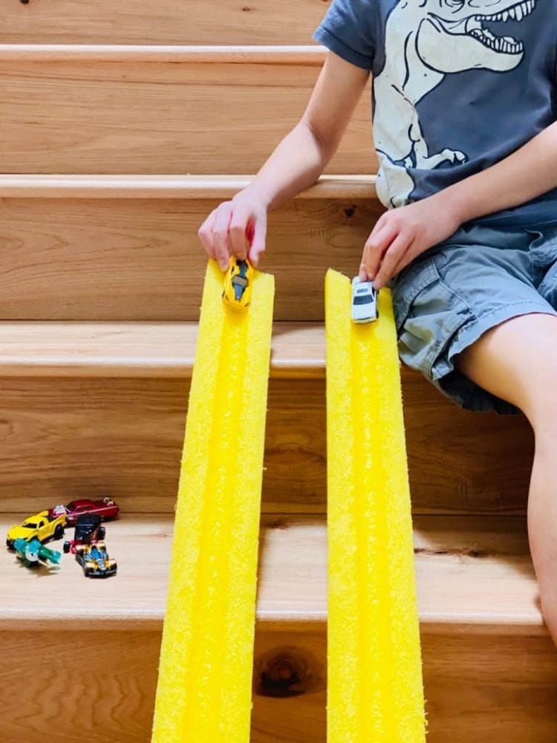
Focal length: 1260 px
Query: depth from camera for the toy car seen at 87,507
(Unit: m) Just the number.
Result: 1.34
Query: The toy car seen at 87,507 — how long is it, in m? Just the number.
Result: 0.08
